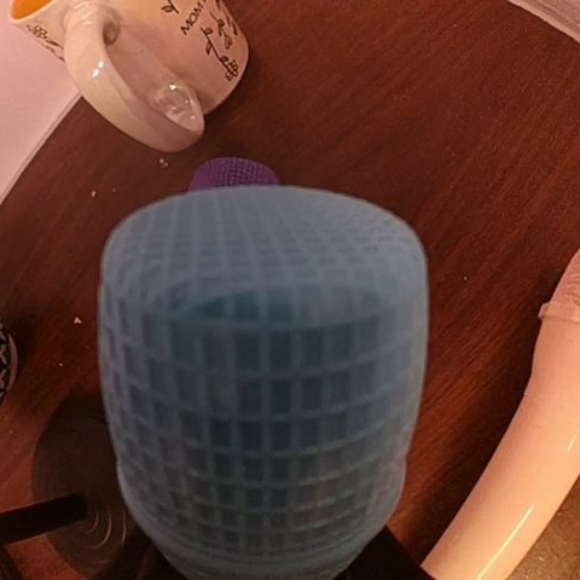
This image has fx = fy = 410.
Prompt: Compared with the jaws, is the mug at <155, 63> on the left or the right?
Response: left

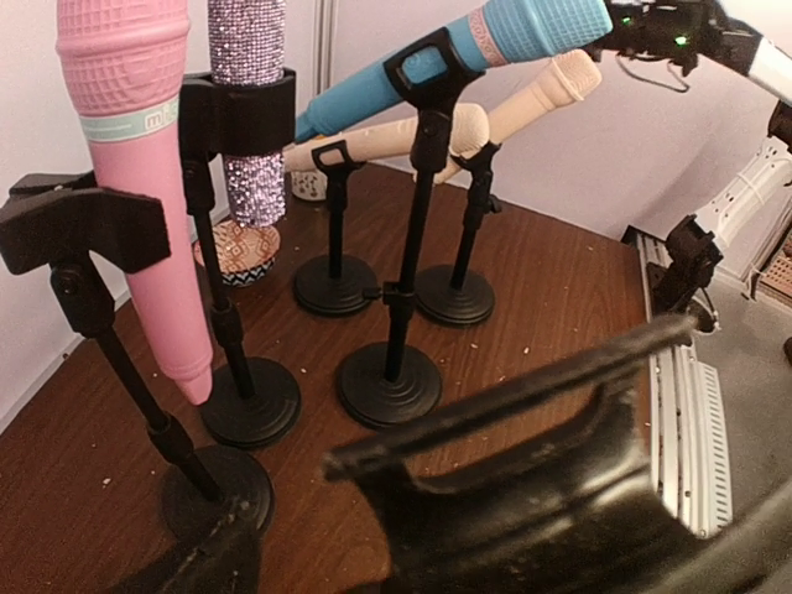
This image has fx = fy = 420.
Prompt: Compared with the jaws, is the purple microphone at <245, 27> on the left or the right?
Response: left

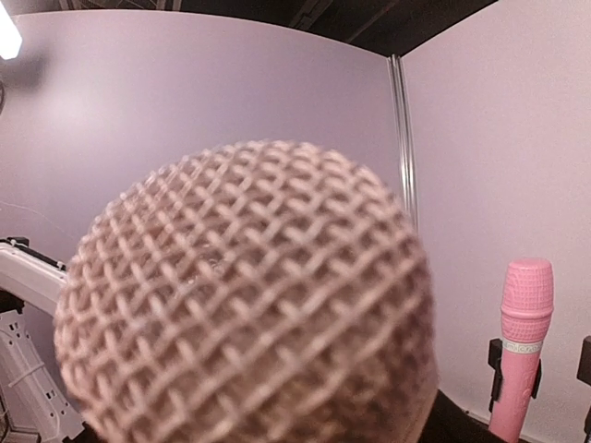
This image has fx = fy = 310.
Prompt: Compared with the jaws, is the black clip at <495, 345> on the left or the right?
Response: right

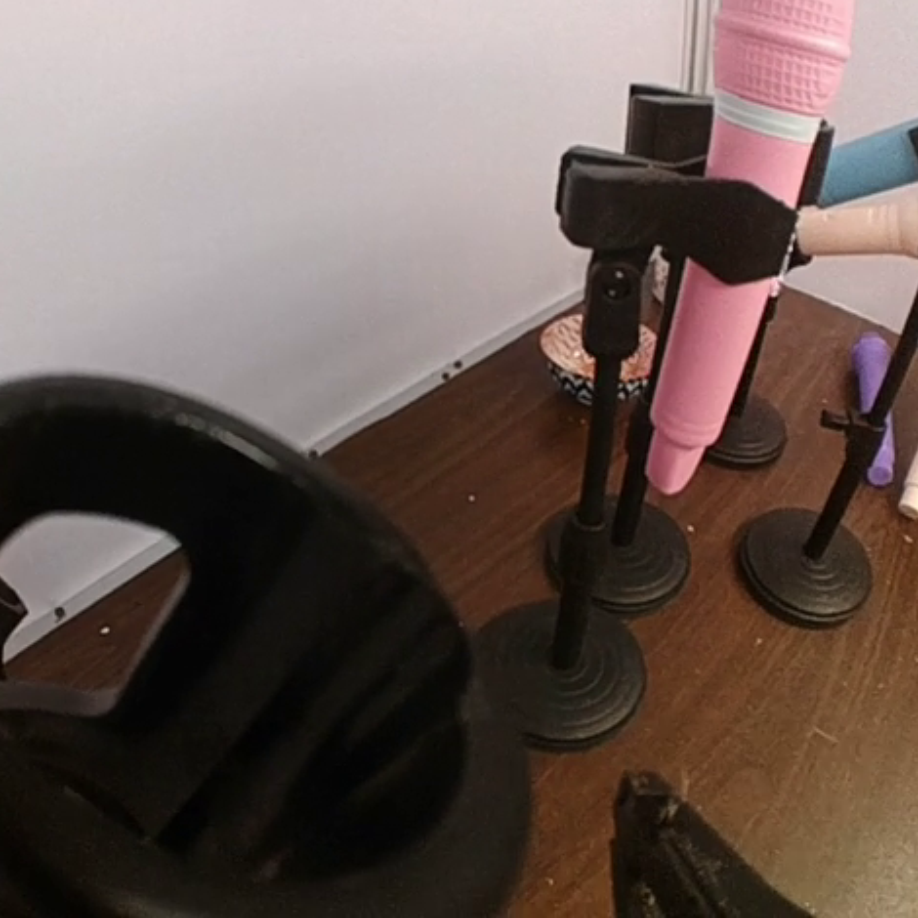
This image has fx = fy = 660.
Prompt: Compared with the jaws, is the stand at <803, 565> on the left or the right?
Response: right

